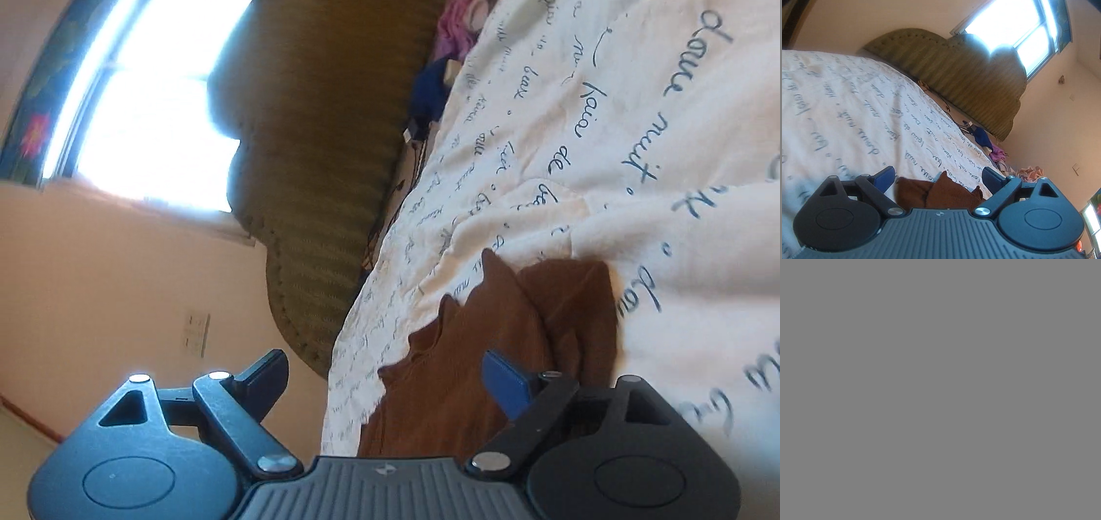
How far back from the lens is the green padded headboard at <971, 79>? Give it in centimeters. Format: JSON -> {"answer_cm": 112.1}
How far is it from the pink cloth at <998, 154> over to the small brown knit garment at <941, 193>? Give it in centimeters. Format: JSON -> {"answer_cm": 87.8}
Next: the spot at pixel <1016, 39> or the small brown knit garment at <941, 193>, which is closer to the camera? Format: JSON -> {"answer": "small brown knit garment at <941, 193>"}
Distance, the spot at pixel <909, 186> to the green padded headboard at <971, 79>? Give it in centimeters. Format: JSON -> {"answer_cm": 108.0}
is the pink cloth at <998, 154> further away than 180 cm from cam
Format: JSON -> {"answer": false}
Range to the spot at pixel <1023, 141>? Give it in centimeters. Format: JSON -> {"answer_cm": 199.9}
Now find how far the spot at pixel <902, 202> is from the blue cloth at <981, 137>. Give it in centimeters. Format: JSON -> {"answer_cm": 89.0}
